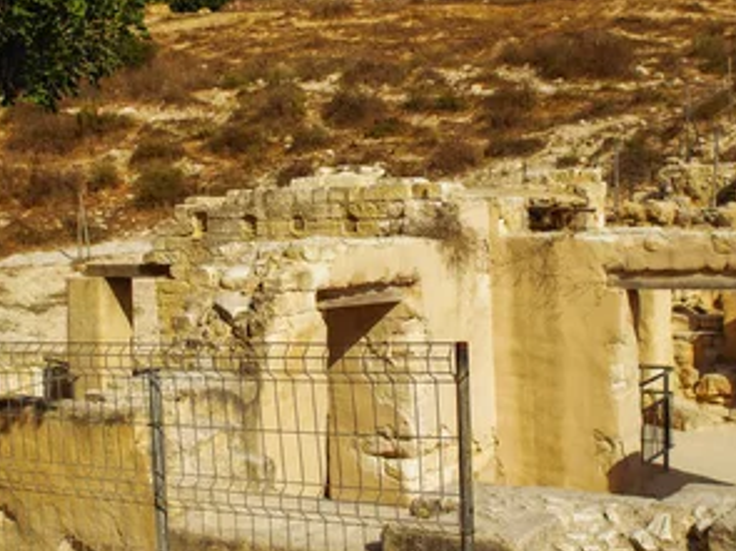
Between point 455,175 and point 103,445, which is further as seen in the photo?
point 455,175

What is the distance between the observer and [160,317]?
12.6m

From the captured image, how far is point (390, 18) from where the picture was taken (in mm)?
43441

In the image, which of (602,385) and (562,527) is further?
(602,385)

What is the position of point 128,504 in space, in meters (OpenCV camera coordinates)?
(-1.40, 1.33, 6.86)

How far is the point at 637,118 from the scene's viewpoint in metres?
28.7

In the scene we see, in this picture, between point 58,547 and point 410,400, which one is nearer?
point 58,547

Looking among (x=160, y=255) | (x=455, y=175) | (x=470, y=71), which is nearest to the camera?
(x=160, y=255)

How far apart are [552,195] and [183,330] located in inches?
208

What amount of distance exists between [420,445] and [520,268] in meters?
2.38

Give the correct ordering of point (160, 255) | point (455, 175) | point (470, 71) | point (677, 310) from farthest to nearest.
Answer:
1. point (470, 71)
2. point (455, 175)
3. point (677, 310)
4. point (160, 255)

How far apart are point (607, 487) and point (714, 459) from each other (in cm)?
264

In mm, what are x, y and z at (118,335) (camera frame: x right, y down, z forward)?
(-3037, 725, 14230)

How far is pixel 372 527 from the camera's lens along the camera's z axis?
6.46 m

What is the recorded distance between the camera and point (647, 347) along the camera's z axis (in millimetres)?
14905

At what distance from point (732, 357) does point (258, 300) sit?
9524mm

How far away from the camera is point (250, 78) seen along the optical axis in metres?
36.1

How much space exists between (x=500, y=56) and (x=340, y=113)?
5952 millimetres

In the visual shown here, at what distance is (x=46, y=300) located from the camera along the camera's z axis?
2150 cm

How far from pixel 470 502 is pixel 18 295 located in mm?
17694

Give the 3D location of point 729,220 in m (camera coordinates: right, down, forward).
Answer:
(4.94, -0.76, 16.08)

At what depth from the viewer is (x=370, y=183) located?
1153cm

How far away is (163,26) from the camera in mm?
45348
